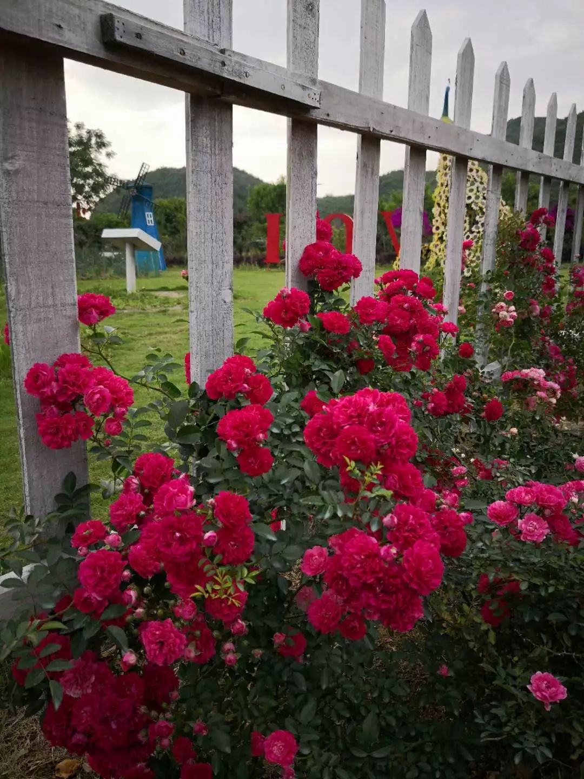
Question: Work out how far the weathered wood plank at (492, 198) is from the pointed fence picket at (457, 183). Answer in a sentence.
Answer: I'd say 0.9 ft.

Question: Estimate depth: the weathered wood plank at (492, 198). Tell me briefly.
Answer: Somewhere near 9.3 ft.

